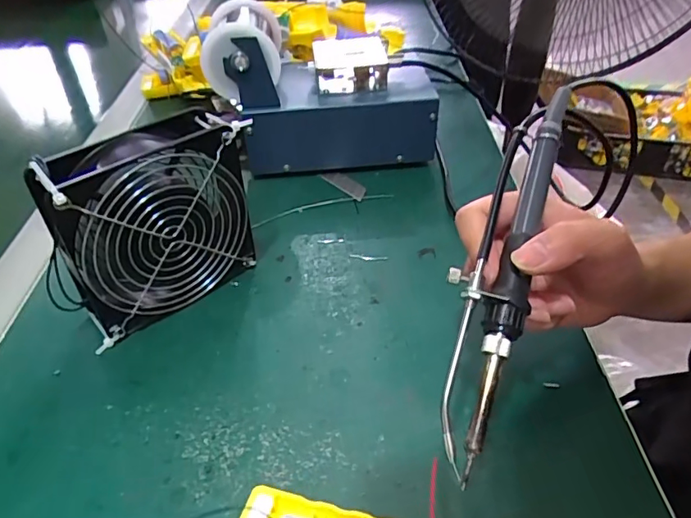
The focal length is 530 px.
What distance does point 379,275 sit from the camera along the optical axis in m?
0.40

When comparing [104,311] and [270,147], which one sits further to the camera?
[270,147]

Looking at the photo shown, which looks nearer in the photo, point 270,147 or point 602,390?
point 602,390

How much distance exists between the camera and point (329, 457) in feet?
0.96

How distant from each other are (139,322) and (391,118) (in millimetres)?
274

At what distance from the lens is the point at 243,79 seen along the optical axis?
442mm

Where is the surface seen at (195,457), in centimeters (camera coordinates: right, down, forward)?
(-8.4, 11.2, 29.5)

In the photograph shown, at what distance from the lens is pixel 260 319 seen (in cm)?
36.9

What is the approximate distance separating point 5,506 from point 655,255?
1.259ft

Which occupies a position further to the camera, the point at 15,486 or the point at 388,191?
the point at 388,191

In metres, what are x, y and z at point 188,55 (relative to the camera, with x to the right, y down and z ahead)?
(-0.177, -0.229, 0.590)

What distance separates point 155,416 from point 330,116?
0.29 meters

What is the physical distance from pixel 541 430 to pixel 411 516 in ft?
0.32

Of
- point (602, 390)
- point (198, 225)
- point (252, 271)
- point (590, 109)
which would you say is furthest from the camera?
point (590, 109)

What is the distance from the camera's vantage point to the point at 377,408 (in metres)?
0.32

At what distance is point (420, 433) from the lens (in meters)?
0.30

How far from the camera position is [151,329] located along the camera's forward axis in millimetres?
365

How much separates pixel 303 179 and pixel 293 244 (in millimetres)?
98

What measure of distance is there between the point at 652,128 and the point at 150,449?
1718 millimetres

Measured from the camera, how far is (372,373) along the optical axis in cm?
33.6

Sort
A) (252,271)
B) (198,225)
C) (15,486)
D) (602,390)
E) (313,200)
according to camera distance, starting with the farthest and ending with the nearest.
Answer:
(313,200), (252,271), (198,225), (602,390), (15,486)

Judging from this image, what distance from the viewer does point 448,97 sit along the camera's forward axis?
0.59m

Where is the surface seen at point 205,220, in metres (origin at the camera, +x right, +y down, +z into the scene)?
(-0.095, -0.026, 0.356)
